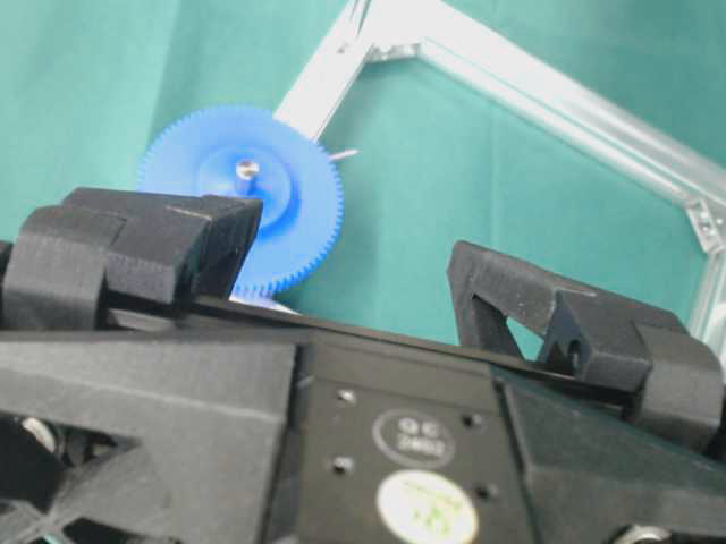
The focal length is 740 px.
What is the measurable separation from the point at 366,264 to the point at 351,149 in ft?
0.268

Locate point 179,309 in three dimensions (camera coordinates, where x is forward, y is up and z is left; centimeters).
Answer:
(13.1, -0.5, 3.2)

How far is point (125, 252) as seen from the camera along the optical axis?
122 mm

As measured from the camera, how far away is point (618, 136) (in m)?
0.519

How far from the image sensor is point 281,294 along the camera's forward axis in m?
0.454

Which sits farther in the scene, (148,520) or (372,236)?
(372,236)

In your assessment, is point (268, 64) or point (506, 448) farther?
point (268, 64)

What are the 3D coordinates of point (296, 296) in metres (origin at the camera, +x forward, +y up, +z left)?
(0.454, -0.008, 0.038)

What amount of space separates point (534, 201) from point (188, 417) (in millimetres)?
444

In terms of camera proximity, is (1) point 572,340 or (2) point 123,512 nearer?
(2) point 123,512

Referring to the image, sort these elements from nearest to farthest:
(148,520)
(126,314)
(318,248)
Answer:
1. (148,520)
2. (126,314)
3. (318,248)

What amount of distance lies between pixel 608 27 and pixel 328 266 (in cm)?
30.8

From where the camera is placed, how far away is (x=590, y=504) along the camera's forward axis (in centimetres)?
9.2

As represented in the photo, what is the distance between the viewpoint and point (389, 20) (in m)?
0.511

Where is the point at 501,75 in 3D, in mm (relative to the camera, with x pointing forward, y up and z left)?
(517, 146, -101)

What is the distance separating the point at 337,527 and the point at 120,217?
0.080 metres

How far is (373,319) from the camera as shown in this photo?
45.4 centimetres

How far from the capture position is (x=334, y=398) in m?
0.094

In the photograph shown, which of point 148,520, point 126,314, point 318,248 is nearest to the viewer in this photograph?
point 148,520

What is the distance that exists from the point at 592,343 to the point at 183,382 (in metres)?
0.069

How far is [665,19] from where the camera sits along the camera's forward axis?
58.6 cm

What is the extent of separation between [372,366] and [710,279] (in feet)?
1.565

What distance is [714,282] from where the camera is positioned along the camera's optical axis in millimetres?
511
